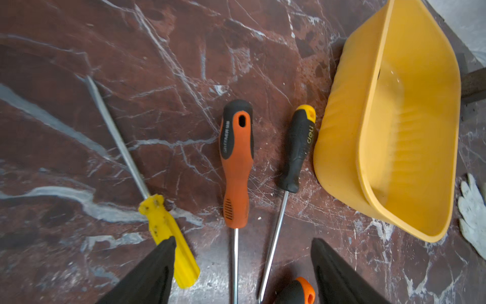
| L/R of the yellow storage box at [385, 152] w.r.t. gripper | right |
| Cam-frame TCP up/down to face the black-and-yellow screwdriver at [299, 139] | up |
| lateral and vertical TCP move to the orange-handled screwdriver at [237, 133] | left by 0 centimeters, up by 4 centimeters |
| the black-and-yellow screwdriver at [299, 139] horizontal offset from tool tip | right by 6 centimeters |
| the yellow storage box depth from viewpoint | 25 centimeters |
